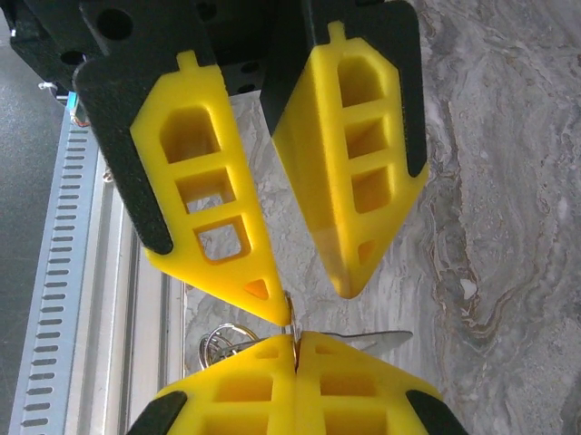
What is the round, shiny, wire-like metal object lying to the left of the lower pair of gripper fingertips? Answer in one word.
Ring
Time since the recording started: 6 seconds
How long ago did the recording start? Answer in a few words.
6 seconds ago
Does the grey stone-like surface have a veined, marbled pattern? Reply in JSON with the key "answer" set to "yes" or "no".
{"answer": "yes"}
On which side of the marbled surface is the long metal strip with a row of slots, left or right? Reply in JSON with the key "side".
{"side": "left"}
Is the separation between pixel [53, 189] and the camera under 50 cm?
Yes
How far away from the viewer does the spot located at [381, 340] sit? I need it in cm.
34.1 cm
